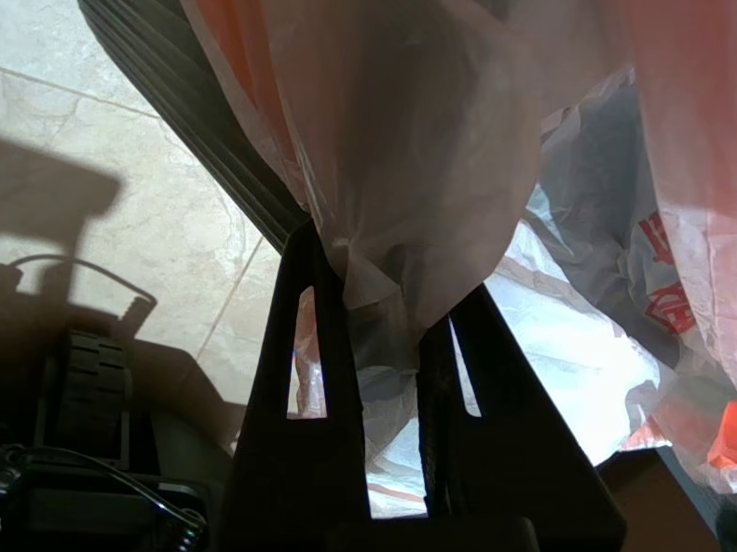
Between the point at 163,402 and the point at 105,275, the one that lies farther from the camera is the point at 163,402.
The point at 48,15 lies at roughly 39.0 centimetres from the camera.
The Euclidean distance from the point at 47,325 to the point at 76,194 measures 16.5 centimetres.
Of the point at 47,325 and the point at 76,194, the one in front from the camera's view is the point at 76,194.
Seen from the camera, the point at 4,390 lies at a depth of 52.8 centimetres.
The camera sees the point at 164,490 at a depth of 48.9 centimetres.
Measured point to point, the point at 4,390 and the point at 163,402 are 20.4 centimetres apart.
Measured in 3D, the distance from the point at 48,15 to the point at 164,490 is 37.2 centimetres.
